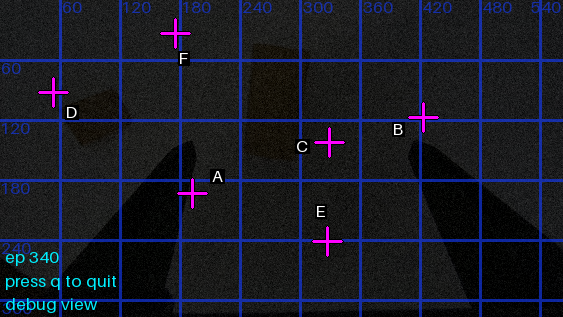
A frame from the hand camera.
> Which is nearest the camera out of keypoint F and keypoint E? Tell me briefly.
Keypoint F, by the look of it.
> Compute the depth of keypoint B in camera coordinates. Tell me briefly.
17.4 cm.
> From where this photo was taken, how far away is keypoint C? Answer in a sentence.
Keypoint C sits about 18.5 cm away.
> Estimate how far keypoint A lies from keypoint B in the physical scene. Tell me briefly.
16.5 cm or so.
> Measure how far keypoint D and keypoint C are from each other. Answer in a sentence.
I'd say 18.9 cm.
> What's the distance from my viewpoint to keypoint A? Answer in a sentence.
Keypoint A sits about 20.9 cm away.
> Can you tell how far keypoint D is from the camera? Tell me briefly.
Somewhere near 19.1 cm.
